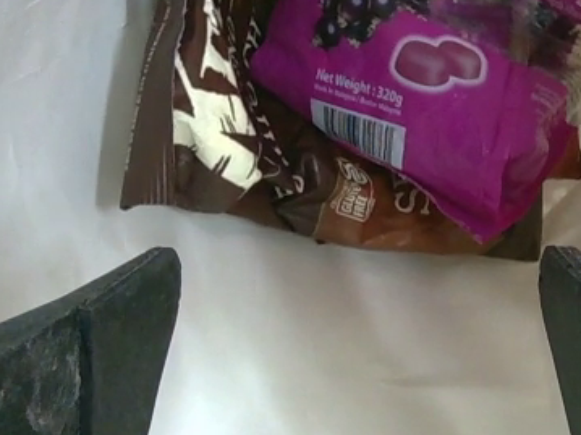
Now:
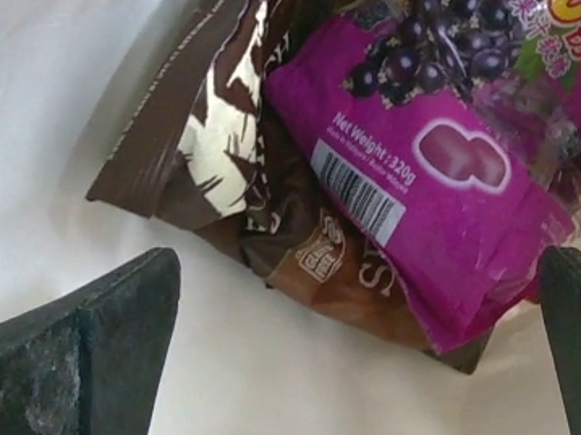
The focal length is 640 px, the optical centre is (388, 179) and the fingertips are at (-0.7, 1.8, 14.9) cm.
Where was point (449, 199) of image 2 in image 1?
[438, 105]
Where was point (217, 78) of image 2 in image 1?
[190, 73]
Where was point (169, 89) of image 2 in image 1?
[152, 97]
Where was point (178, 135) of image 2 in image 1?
[170, 130]
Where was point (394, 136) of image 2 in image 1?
[371, 69]
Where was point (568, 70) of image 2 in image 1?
out of view
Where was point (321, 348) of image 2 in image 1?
[387, 279]
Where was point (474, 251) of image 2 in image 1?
[477, 141]
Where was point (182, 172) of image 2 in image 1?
[195, 163]
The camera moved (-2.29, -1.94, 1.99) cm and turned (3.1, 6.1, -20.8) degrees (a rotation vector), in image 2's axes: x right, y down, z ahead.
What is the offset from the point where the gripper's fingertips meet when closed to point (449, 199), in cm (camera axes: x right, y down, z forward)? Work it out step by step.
Same point in image 1: (438, 105)
Lens distortion: small
With the camera's turn undone = (438, 105) rotated by (-3.1, -6.1, 20.8) degrees = (388, 150)
Disparity in x = 388 − 449 = -61 px
Pixels from centre = 388 − 388 = 0 px
Depth = (focal length × move right − pixels from centre × move ahead) / disparity = (640 × (-2.29) − 0 × 1.99) / (-61) = (-1465.6 − 0) / (-61) = -1465.6 / (-61) = 24.0 cm
Right of the camera = (x − centre x) × depth / focal length = (449 − 388) × 24.0 / 640 = 2.3 cm
Down from the camera = (y − centre y) × depth / focal length = (199 − 179) × 24.0 / 640 = 0.8 cm
Offset = (right, down, depth) − fingertips = (2.3, 0.8, 24.0) − (-0.7, 1.8, 14.9) = (3.0, -1.0, 9.1) cm
Would the fingertips close on that exact spot? no
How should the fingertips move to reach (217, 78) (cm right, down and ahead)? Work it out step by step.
Same point in image 1: (190, 73)
Lens distortion: small
With the camera's turn undone = (190, 73) rotated by (-3.1, -6.1, 20.8) degrees = (163, 27)
Disparity in x = 163 − 217 = -54 px
Pixels from centre = 163 − 388 = -225 px
Depth = (focal length × move right − pixels from centre × move ahead) / disparity = (640 × (-2.29) − (-225) × 1.99) / (-54) = (-1465.6 − (-447.75)) / (-54) = -1017.85 / (-54) = 18.8 cm
Right of the camera = (x − centre x) × depth / focal length = (217 − 388) × 18.8 / 640 = -5.0 cm
Down from the camera = (y − centre y) × depth / focal length = (78 − 179) × 18.8 / 640 = -3.0 cm
Offset = (right, down, depth) − fingertips = (-5.0, -3.0, 18.8) − (-0.7, 1.8, 14.9) = (-4.3, -4.8, 3.9) cm
Would the fingertips close on that exact spot? no
